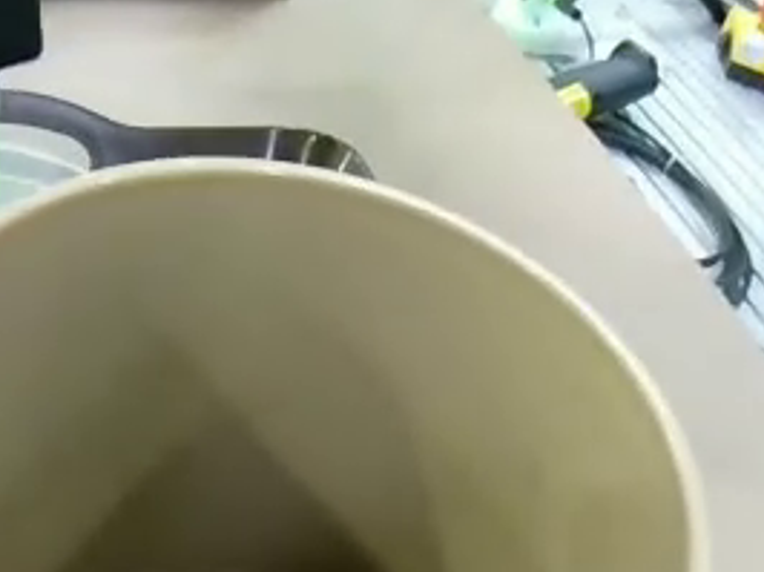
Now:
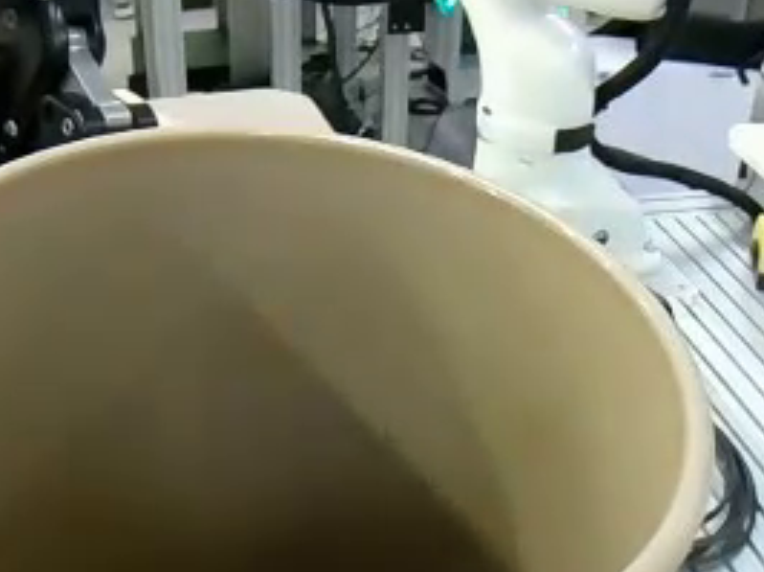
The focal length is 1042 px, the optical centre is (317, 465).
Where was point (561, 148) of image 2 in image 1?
out of view
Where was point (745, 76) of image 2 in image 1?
out of view
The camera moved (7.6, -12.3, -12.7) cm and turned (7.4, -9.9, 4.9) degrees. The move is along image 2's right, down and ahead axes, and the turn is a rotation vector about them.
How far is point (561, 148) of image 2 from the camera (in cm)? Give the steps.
Match in image 1: out of view, so can't triangulate
Depth by eye ~ 93.3 cm
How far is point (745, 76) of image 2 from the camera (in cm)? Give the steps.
Match in image 1: out of view, so can't triangulate
Depth by eye ~ 227.2 cm
